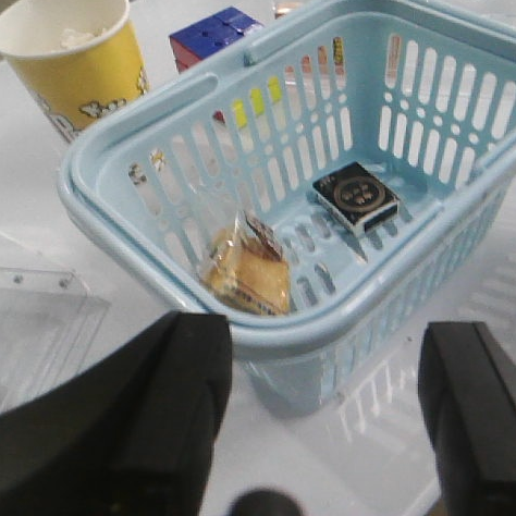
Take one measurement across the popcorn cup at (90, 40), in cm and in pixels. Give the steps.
True size ≈ 10.7 cm
Edges: (24, 84), (128, 16)
Apparent size = √((128 - 24)² + (84 - 16)²) = 124 px
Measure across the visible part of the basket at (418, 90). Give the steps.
True size ≈ 25.2 cm
Edges: (226, 49), (453, 270)
Apparent size = √((453 - 226)² + (270 - 49)²) = 317 px
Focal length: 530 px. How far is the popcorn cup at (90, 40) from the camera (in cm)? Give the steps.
Distance from the camera = focal length × true size / apparent size = 530 × 10.7 / 124 = 45.7 cm
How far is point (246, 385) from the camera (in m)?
0.431
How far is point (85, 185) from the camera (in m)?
0.317
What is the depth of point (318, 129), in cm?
51.7
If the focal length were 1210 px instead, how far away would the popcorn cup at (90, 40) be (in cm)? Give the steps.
Distance from the camera = focal length × true size / apparent size = 1210 × 10.7 / 124 = 104.4 cm
